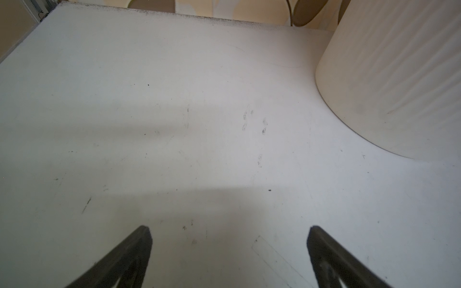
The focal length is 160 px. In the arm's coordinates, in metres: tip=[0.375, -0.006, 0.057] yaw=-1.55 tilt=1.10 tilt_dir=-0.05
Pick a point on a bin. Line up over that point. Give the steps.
Bin: at (399, 75)
Spot straight below the gripper: (221, 246)
Gap right in the image ≈ 0.164 m
Gap up in the image ≈ 0.128 m
Image right, in the arm's axes = (cos(yaw), sin(yaw)) = (cos(-1.55), sin(-1.55)) = (0.021, -1.000)
Image up, in the arm's axes = (-sin(yaw), cos(yaw)) = (1.000, 0.021)
Move = gap right * image right + gap up * image up = 0.164 * (0.021, -1.000) + 0.128 * (1.000, 0.021) = (0.131, -0.161) m
Goal = tip + move = (0.375, -0.006) + (0.131, -0.161) = (0.506, -0.167) m
Length of the move = sqrt(0.131^2 + (-0.161)^2) = 0.208 m
Lined up before the move (within 0.02 m)? 0.208 >= 0.02, so no
